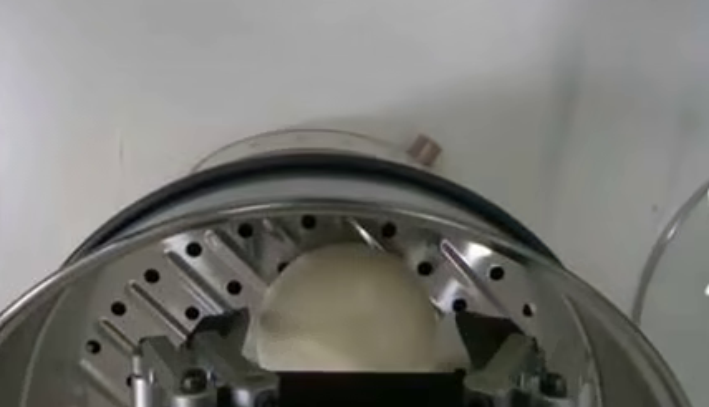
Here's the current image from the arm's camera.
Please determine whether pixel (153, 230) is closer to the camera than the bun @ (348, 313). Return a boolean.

True

